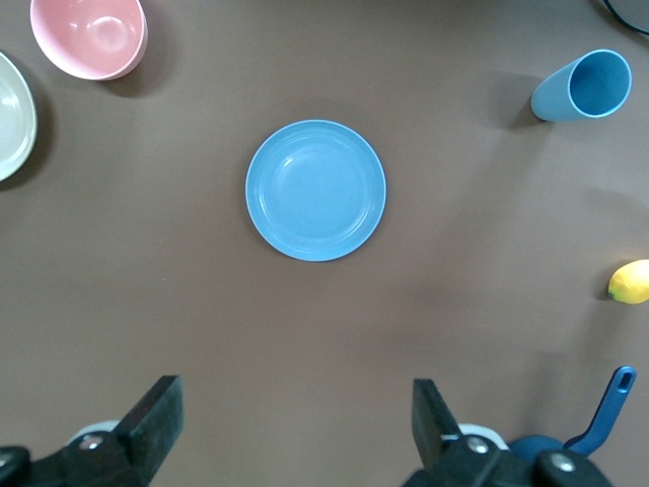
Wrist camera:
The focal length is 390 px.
To push the lemon out of the shot without it ever being centred, should the camera turn left or right? left
To drag the blue cup away from the centre of the photo, which way should it be pulled, right or left? right
Discarding the one that sits lower in the picture, which of the lemon or the blue cup is kept? the blue cup
